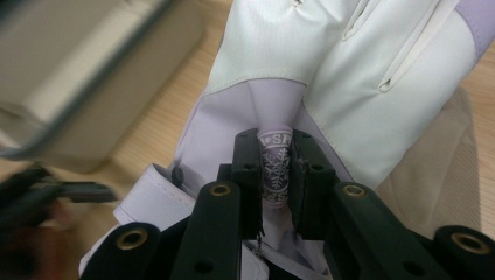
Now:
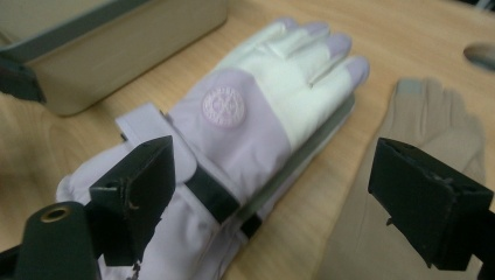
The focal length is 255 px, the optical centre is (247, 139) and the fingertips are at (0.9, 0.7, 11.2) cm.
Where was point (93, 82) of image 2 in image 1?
[104, 136]
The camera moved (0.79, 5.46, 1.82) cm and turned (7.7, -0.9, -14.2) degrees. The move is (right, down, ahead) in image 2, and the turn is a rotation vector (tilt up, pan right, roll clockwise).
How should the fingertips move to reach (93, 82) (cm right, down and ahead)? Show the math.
In image 1: (104, 136)
Lens distortion: small
With the camera's turn undone = (104, 136) rotated by (-7.7, 0.9, 14.2) degrees = (110, 136)
Disparity in y = 136 - 82 = 54 px
Pixels from centre = 136 - 139 = -3 px
Depth = (focal length × move down - pixels from centre × move ahead) / disparity = (255 × 5.46 - (-3) × 1.82) / 54 = (1392.3 - (-5.46)) / 54 = 1397.76 / 54 = 25.9 cm
Right of the camera = (x - centre x) × depth / focal length = (93 - 247) × 25.9 / 255 = -15.6 cm
Down from the camera = (y - centre y) × depth / focal length = (82 - 139) × 25.9 / 255 = -5.8 cm
Offset = (right, down, depth) - fingertips = (-15.6, -5.8, 25.9) - (0.9, 0.7, 11.2) = (-16.5, -6.5, 14.7) cm
Would closing now pinch that exact spot? no
